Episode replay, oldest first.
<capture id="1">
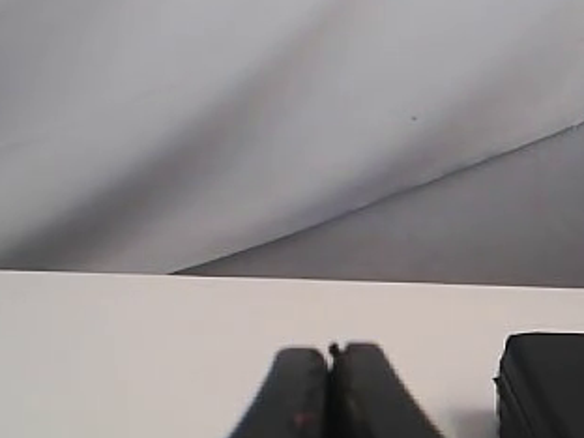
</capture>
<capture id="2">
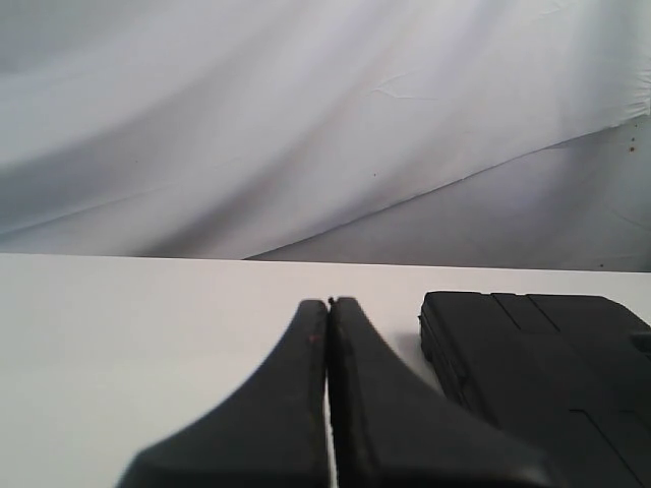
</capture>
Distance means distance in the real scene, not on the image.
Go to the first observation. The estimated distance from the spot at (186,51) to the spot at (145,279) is 10.1 in.
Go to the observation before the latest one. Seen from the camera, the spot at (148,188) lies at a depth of 36.3 in.
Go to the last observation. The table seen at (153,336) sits 20.9 in from the camera.
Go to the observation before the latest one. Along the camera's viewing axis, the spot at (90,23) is 33.7 in out.
